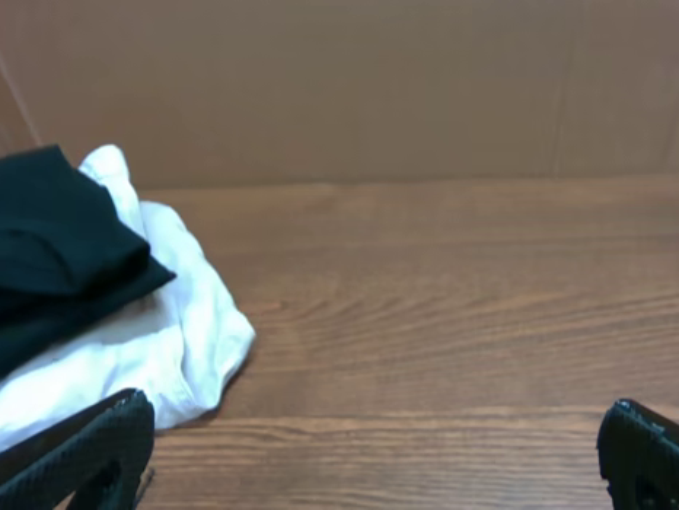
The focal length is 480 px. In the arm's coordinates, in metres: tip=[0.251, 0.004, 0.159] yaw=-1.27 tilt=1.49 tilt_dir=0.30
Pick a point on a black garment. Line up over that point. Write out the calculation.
Black garment: pixel (0, 277)
Going straight down, the gripper lands: below the image
Gap right in the image ≈ -0.196 m
Gap up in the image ≈ 0.135 m
Image right, in the arm's axes = (cos(yaw), sin(yaw)) = (cos(-1.27), sin(-1.27)) = (0.296, -0.955)
Image up, in the arm's axes = (-sin(yaw), cos(yaw)) = (0.955, 0.296)
Move = gap right × image right + gap up × image up = -0.196 × (0.296, -0.955) + 0.135 × (0.955, 0.296) = (0.071, 0.227) m
New position = tip + move = (0.251, 0.004) + (0.071, 0.227) = (0.322, 0.231) m
Distance to move = √(0.071² + 0.227²) = 0.238 m
Lined up before moving (within 0.02 m)? 0.238 ≥ 0.02, so no
